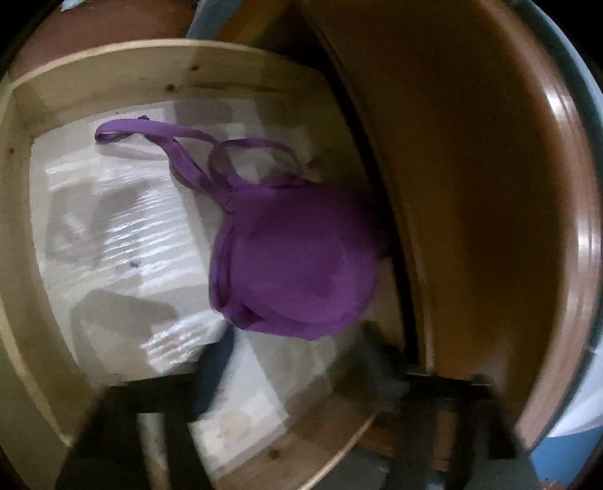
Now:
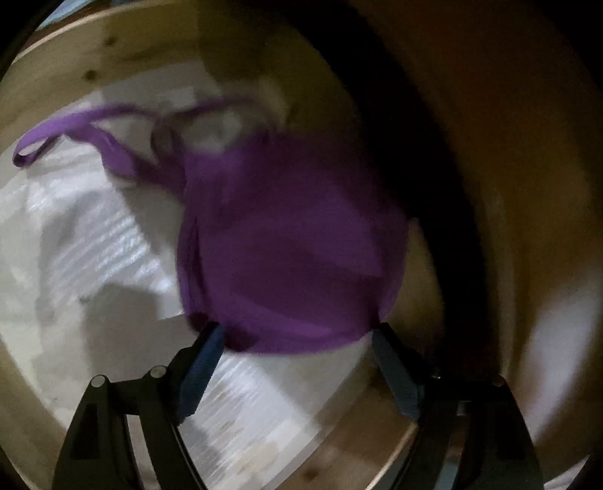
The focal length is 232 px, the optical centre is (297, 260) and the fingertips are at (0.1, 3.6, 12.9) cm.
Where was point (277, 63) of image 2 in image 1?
[312, 119]
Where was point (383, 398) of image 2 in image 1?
[343, 399]
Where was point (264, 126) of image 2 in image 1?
[292, 168]
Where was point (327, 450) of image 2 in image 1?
[291, 435]
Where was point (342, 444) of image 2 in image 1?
[303, 431]
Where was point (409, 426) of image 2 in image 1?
[364, 423]
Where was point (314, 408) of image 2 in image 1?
[286, 395]
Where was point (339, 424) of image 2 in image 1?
[304, 416]
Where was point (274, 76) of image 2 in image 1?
[307, 130]
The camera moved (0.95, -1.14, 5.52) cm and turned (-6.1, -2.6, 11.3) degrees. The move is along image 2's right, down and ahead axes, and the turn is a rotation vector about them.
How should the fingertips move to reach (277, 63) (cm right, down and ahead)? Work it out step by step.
In image 1: (312, 119)
Lens distortion: too large to triangulate
Depth by eye ~ 13.8 cm
Right of the camera ~ -1.6 cm
Down from the camera ~ -16.2 cm
Offset = (right, down, depth) - fingertips = (-1.6, -16.2, 13.8) - (0.1, 3.6, 12.9) = (-1.7, -19.8, 0.9) cm
Between the fingers? no
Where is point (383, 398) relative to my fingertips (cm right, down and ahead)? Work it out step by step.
In image 1: (343, 399)
Lens distortion: too large to triangulate
Depth by eye ~ 18.2 cm
Right of the camera ~ 8.2 cm
Down from the camera ~ 13.1 cm
Offset = (right, down, depth) - fingertips = (8.2, 13.1, 18.2) - (0.1, 3.6, 12.9) = (8.1, 9.5, 5.3) cm
Between the fingers? no
